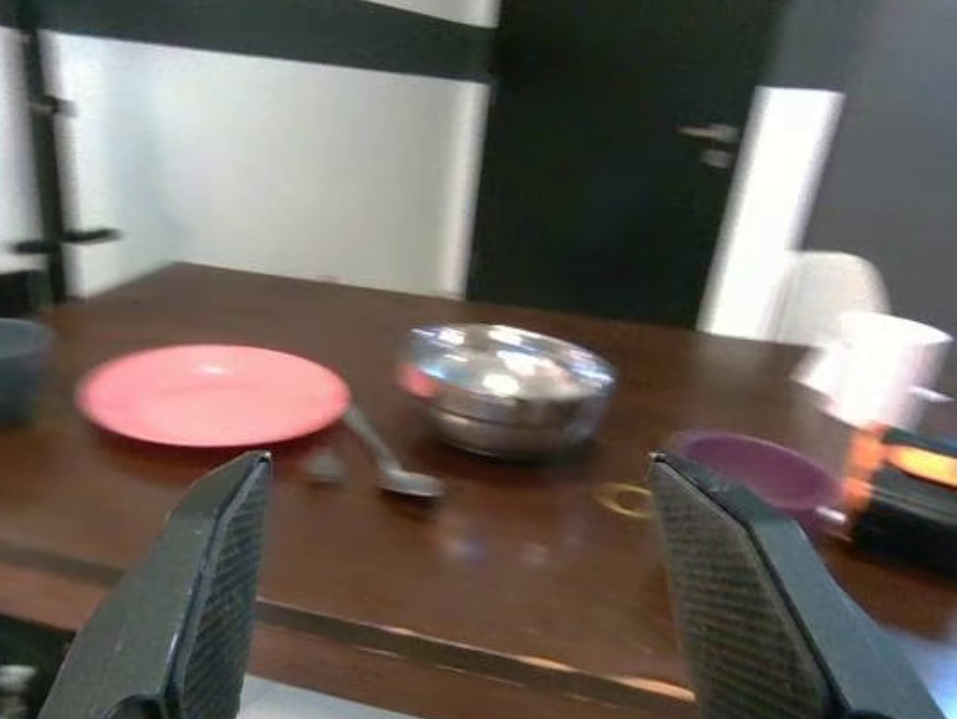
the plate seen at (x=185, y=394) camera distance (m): 0.64
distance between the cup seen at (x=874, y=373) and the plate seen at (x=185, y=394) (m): 0.65
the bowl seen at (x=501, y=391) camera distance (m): 0.56
